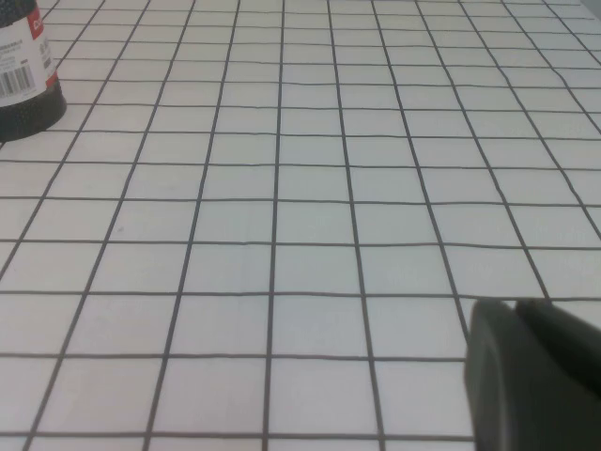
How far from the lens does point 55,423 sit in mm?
239

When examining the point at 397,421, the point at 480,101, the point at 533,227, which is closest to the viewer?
the point at 397,421

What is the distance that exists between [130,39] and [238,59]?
0.110m

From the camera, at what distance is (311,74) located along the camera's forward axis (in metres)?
0.484

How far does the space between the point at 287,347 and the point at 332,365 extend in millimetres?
23

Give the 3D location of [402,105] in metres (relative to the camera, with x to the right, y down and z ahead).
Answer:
(0.085, -0.098, 0.443)

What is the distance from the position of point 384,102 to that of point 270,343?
249mm

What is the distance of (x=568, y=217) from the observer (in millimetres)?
342

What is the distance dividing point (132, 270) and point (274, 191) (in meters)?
0.103

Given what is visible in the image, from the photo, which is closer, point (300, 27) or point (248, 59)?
point (248, 59)

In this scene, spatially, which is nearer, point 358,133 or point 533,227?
point 533,227

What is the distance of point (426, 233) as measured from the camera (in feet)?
1.083

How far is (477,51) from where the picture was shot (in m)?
0.520

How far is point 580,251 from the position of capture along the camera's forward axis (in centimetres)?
32.0

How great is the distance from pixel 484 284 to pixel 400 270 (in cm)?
4.3

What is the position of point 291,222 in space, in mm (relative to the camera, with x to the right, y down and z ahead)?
(-1, -6, 337)

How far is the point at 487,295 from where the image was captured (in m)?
0.294

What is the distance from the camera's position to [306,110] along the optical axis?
1.435 feet

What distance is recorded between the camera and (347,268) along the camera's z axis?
30.8 centimetres

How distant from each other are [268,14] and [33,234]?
0.364m

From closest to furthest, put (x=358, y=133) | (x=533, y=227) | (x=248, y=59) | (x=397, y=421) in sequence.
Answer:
(x=397, y=421)
(x=533, y=227)
(x=358, y=133)
(x=248, y=59)

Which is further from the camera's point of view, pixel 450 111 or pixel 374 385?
pixel 450 111

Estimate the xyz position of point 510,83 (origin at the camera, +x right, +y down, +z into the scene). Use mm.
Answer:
(179, -123, 471)
